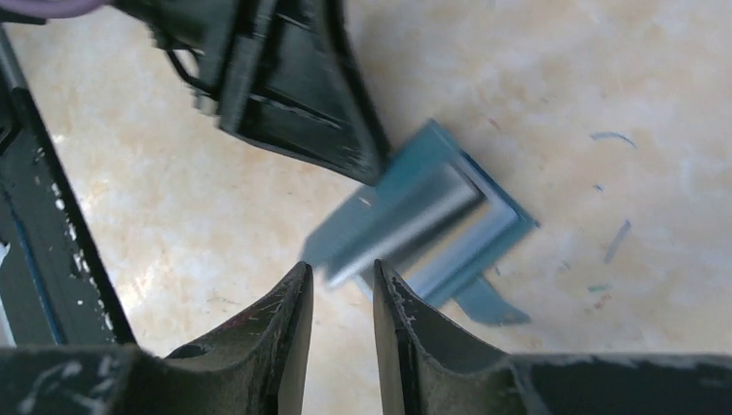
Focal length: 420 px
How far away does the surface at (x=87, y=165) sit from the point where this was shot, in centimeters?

37.5 centimeters.

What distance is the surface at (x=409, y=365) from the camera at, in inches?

2.8 inches.

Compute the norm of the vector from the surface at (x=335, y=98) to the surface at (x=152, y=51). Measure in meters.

0.239 meters.

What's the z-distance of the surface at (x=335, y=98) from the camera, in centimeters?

20.5 centimeters.

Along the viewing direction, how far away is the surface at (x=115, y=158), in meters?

0.362 meters.

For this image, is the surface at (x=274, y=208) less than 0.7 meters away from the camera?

Yes.

